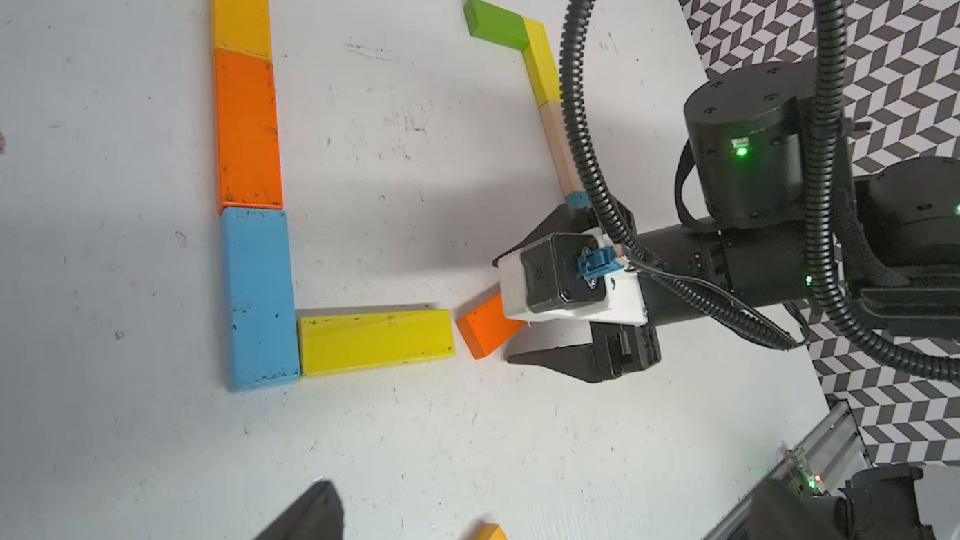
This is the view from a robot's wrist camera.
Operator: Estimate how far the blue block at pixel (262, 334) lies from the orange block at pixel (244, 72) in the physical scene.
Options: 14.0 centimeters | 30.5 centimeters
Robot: 14.0 centimeters
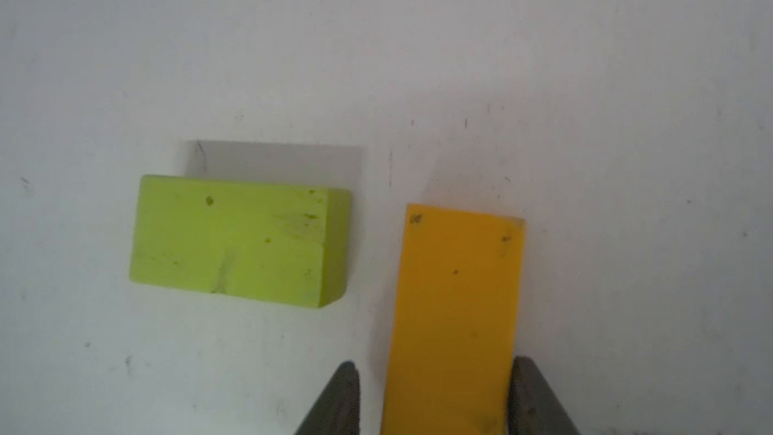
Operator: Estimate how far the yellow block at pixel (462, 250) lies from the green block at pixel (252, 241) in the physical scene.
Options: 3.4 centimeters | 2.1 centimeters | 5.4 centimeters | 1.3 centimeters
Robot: 5.4 centimeters
